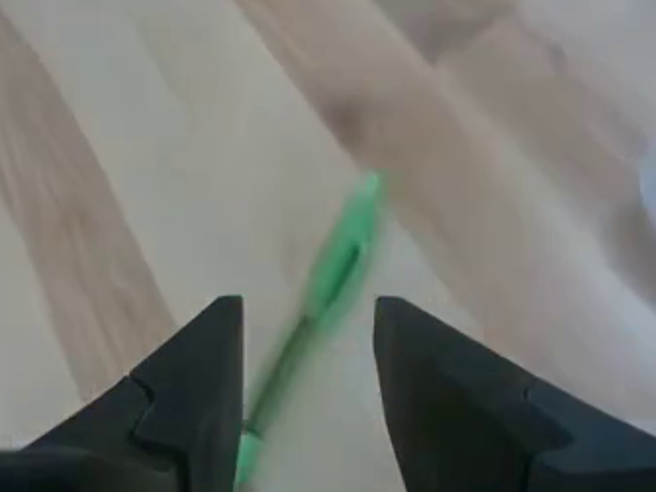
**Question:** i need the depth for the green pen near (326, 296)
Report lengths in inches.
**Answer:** About 8.6 inches from the camera.

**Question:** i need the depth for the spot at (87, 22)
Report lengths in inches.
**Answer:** About 11.6 inches from the camera.

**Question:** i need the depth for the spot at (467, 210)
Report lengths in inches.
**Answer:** About 8.6 inches from the camera.

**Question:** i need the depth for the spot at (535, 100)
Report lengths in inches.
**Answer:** About 8.8 inches from the camera.

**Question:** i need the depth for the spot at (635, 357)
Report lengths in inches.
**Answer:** About 7.6 inches from the camera.

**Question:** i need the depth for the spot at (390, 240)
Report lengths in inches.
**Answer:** About 8.7 inches from the camera.

